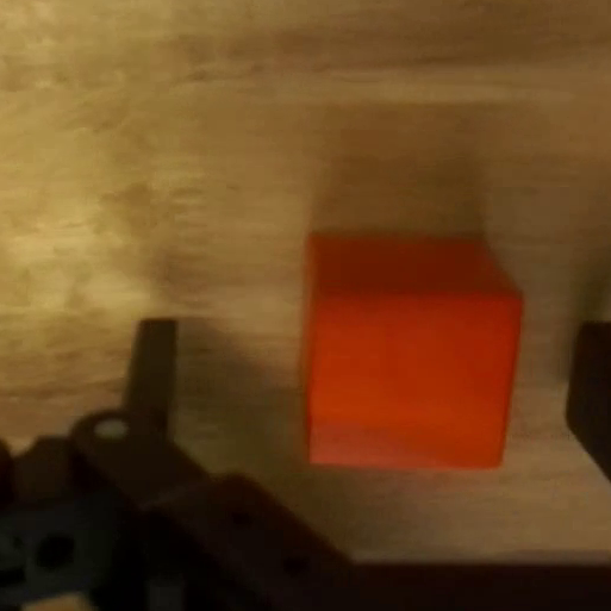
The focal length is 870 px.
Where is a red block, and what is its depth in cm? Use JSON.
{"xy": [416, 305], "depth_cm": 13.2}
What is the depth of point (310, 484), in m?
0.181
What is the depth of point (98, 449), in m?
0.114
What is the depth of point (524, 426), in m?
0.173
